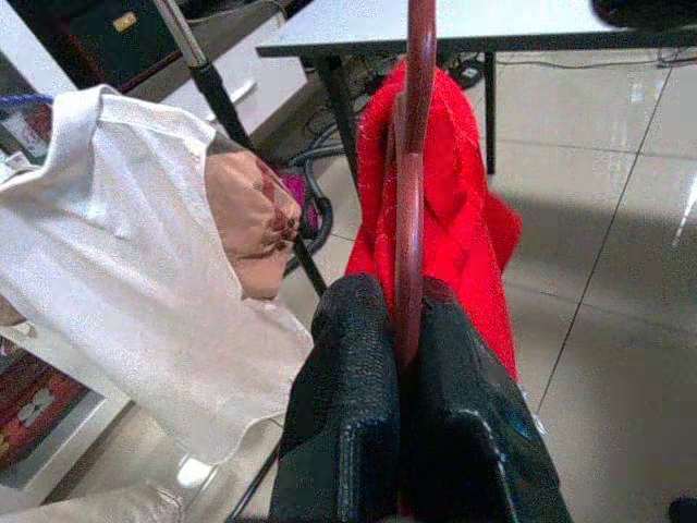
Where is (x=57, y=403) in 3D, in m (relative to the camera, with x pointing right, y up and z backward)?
(-0.678, -0.318, -1.010)

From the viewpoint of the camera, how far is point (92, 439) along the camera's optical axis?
40.41 inches

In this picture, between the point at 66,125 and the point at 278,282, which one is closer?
the point at 66,125

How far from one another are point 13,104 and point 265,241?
234 millimetres

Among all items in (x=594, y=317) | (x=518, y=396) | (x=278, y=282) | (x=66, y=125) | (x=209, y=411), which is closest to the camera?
(x=518, y=396)

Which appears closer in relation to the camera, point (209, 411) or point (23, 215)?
point (23, 215)

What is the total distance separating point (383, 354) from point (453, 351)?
10 millimetres

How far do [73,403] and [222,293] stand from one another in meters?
0.79

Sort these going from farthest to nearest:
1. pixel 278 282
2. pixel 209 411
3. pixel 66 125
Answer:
1. pixel 209 411
2. pixel 278 282
3. pixel 66 125

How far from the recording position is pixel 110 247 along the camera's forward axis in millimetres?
447

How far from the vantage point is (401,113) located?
0.224 feet

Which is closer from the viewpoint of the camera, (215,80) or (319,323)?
(319,323)

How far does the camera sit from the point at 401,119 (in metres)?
0.07

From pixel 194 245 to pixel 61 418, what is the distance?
849 millimetres

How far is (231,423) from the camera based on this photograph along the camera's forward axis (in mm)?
686

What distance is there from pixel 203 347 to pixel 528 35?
51.1 centimetres

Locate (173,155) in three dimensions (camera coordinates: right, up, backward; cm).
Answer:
(-15.9, 9.9, -39.3)

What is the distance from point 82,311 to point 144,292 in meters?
0.07

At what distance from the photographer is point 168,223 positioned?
44.2 cm

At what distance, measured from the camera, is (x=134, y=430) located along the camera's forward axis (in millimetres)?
1109

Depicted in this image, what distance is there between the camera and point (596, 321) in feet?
3.11

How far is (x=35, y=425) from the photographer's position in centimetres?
98.1

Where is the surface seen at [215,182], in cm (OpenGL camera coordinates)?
(-12.9, 7.8, -41.6)
